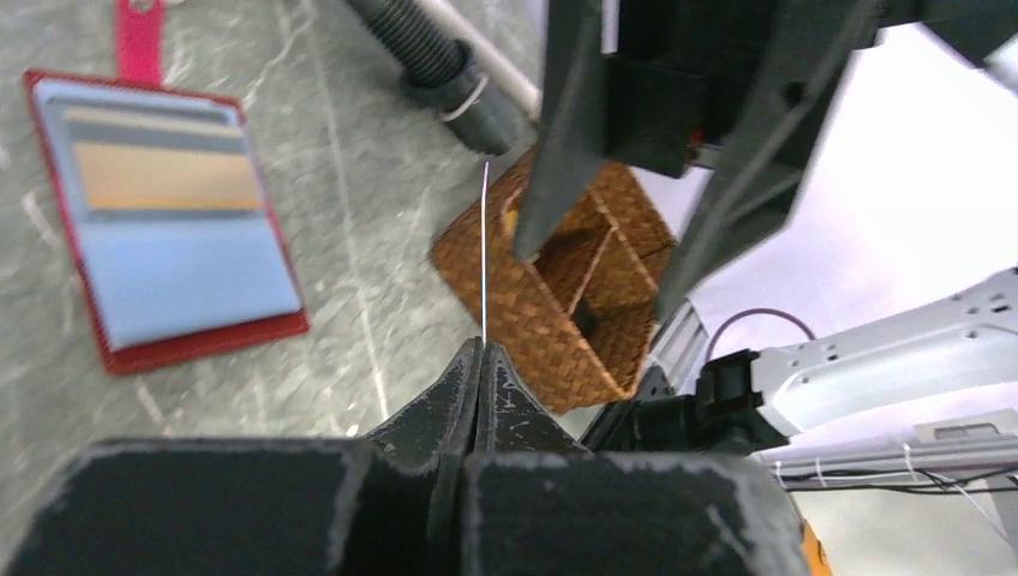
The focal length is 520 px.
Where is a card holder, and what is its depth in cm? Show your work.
Location: (174, 239)
Edge pixels: (130, 83), (208, 352)
Apparent size = √((208 − 130)² + (352 − 83)²) = 280 px
Real size ≈ 15.6 cm
Distance from the camera = focal length × real size ÷ apparent size = 520 × 15.6 ÷ 280 = 29.0 cm
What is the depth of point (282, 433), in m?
0.290
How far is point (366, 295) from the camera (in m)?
0.361
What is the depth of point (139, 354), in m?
0.247
